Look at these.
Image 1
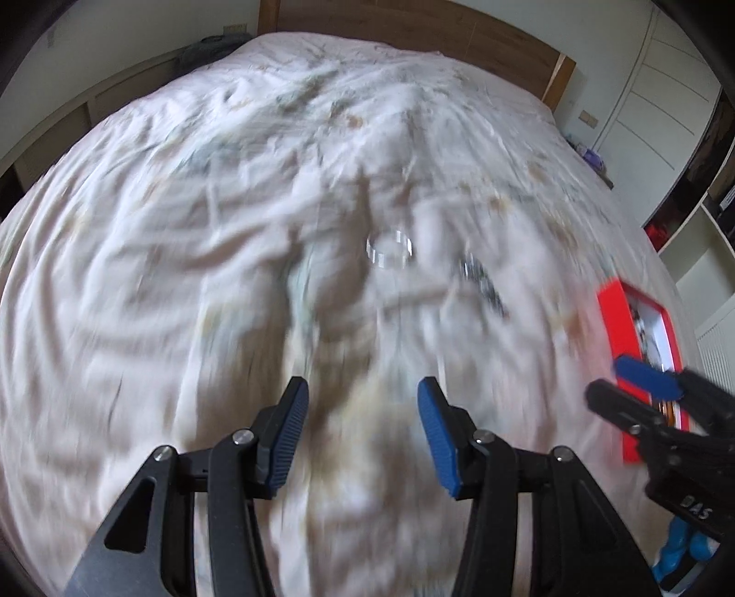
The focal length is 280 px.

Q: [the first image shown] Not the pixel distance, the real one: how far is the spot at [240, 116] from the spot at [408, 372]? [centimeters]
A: 39.7cm
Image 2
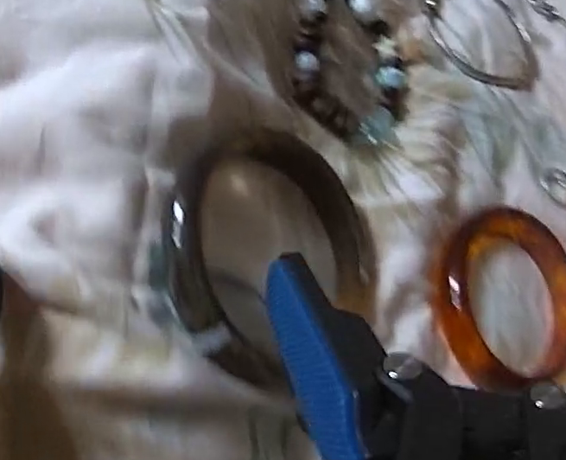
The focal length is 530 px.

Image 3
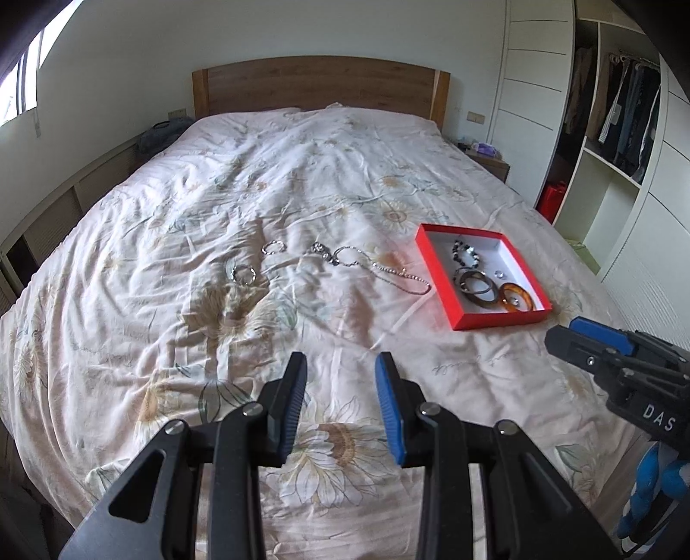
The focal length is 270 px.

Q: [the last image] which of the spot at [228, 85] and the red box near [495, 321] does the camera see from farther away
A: The spot at [228, 85]
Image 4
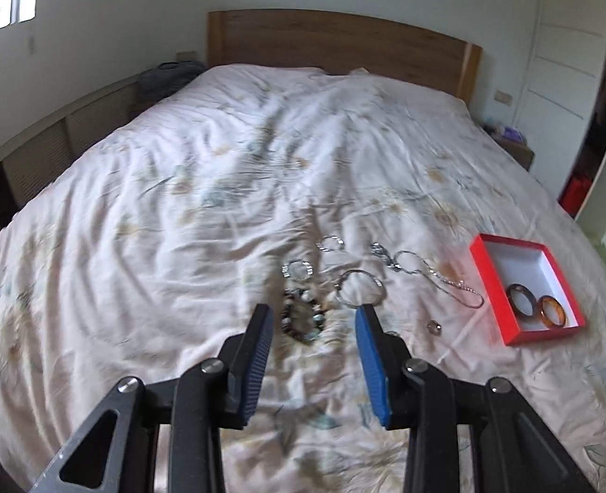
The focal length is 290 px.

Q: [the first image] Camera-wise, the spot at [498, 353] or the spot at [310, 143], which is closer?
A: The spot at [498, 353]
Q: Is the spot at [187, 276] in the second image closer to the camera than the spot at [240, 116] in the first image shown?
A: Yes
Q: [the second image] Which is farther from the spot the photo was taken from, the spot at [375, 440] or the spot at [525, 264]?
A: The spot at [525, 264]
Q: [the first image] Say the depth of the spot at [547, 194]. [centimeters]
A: 37.1cm
